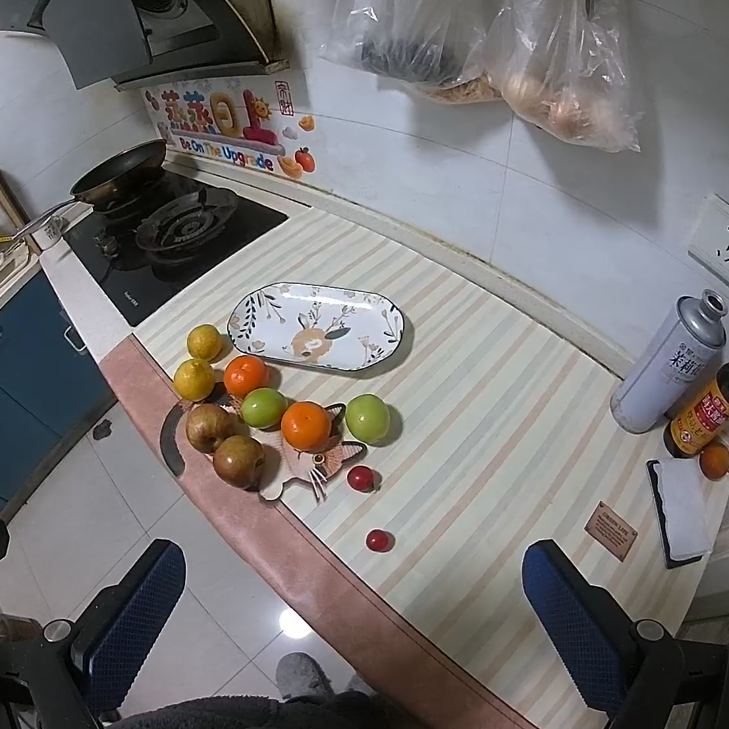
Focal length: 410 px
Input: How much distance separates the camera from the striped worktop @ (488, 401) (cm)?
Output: 54.8 cm or so.
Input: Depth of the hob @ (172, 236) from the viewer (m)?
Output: 0.749 m.
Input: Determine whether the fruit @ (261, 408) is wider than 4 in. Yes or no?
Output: no
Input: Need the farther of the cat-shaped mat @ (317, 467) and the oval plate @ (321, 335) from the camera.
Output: I think the oval plate.
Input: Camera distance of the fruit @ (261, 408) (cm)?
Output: 52.2 cm, roughly.
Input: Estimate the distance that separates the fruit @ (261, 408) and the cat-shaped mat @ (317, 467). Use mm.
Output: Looks like 106 mm.
